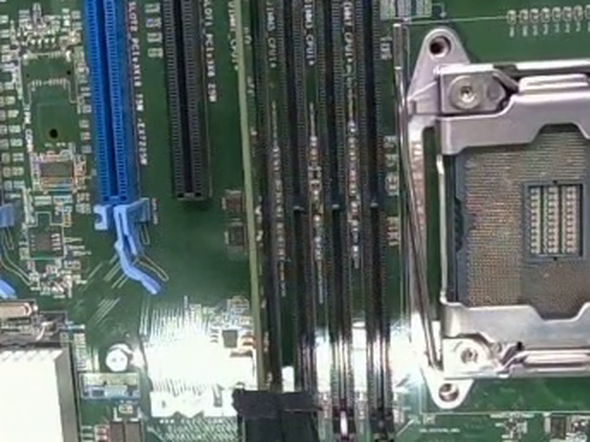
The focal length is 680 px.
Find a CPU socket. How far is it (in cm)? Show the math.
Position in the image: (561, 236)
Edge pixels: (554, 61), (571, 376)
Apparent size = sqrt((571 - 554)^2 + (376 - 61)^2) = 315 px
Actual size ≈ 8.3 cm
Distance = focal length * actual size / apparent size = 680 * 8.3 / 315 = 17.9 cm
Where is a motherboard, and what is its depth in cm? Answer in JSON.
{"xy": [171, 98], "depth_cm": 18.4}
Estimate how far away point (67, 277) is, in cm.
19.7
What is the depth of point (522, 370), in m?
0.182
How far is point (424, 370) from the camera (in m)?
0.188
